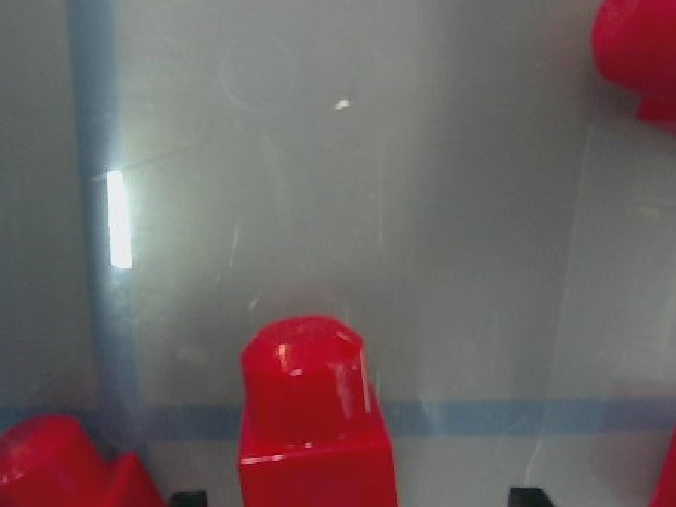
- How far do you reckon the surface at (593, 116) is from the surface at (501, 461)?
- I get 3.5 in.
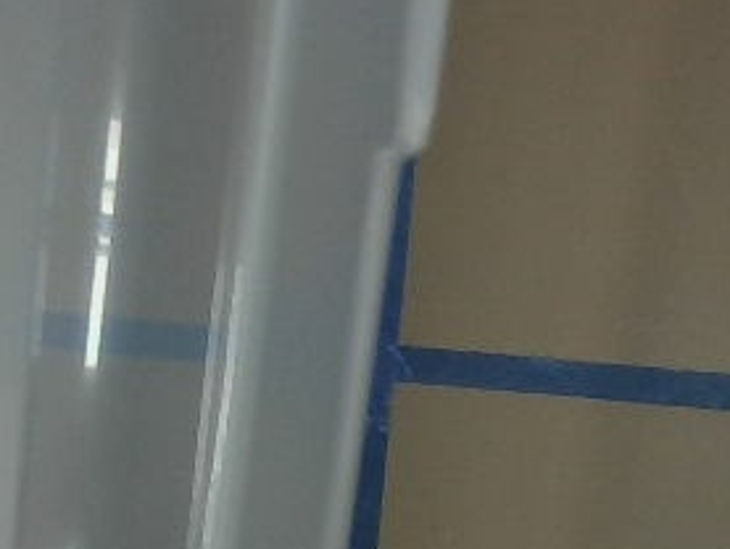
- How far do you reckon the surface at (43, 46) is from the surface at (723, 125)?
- I get 6.7 in.
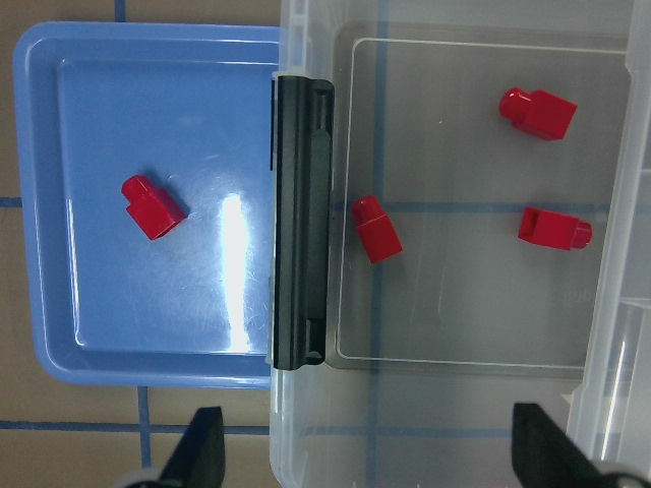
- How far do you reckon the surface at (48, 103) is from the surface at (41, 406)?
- I get 12.1 in.
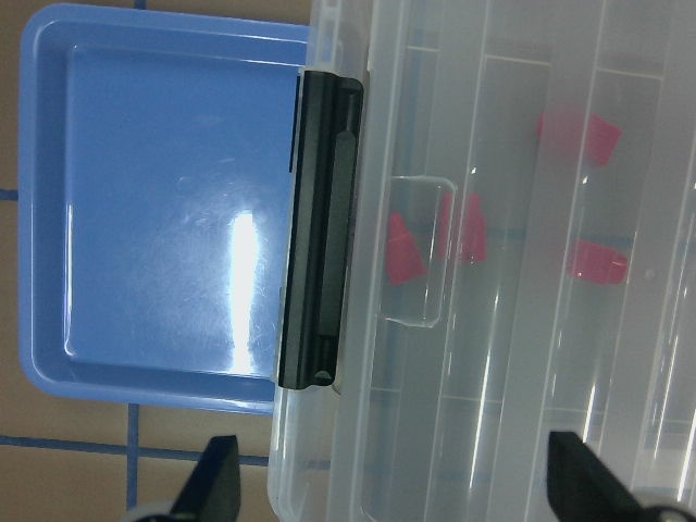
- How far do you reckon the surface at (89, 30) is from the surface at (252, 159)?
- I get 6.5 in.
